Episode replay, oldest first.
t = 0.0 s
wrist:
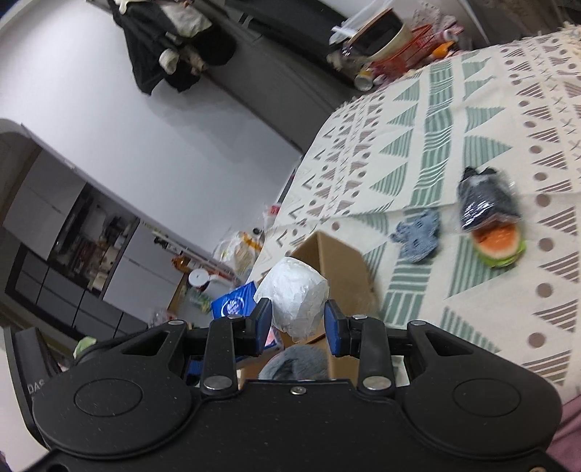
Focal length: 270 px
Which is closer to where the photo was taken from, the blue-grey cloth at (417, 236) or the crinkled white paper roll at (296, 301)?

The crinkled white paper roll.

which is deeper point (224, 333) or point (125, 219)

Point (125, 219).

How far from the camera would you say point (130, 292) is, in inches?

About 82.7 inches.

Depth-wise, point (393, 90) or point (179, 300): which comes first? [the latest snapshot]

Point (393, 90).

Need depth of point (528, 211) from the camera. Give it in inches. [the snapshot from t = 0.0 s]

About 7.7 inches.

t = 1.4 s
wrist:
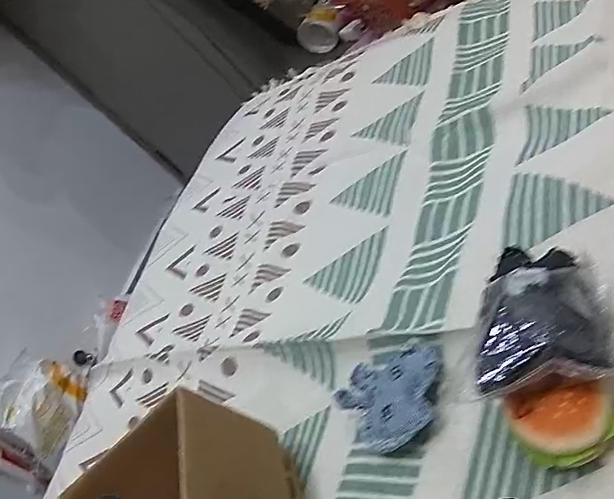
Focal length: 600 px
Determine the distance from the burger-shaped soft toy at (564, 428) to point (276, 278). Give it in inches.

About 12.2 inches.

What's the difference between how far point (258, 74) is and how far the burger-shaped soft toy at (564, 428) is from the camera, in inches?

About 24.0 inches.

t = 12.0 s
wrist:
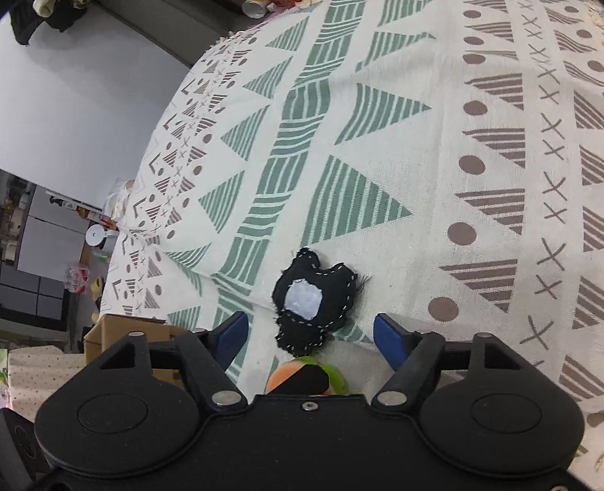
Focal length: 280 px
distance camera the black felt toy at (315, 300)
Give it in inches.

About 6.2 inches.

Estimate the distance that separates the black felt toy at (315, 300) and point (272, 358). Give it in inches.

About 2.8 inches.

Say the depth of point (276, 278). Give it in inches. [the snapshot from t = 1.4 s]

About 19.9 inches.

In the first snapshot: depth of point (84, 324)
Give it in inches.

About 82.3 inches.

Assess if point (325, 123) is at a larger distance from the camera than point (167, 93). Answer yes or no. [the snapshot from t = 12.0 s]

No.

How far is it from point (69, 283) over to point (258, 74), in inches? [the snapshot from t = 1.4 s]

About 36.3 inches.

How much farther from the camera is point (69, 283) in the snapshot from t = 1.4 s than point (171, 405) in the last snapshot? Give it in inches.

57.2 inches.

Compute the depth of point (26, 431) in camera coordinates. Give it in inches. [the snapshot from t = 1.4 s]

About 46.3 inches.

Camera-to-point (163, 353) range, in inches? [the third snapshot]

About 3.1 inches.

